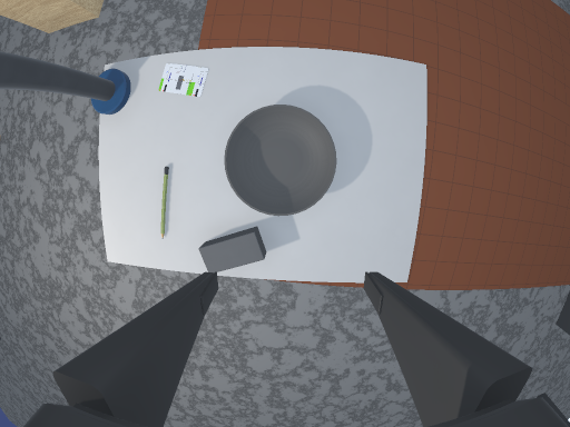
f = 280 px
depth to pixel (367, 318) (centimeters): 119
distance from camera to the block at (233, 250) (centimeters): 44
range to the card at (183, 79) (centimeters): 42
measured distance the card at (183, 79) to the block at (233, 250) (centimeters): 31
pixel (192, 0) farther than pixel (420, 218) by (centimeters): 45
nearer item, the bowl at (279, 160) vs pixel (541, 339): bowl at (279, 160)
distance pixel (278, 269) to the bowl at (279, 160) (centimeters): 19
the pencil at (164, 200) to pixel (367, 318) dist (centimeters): 107
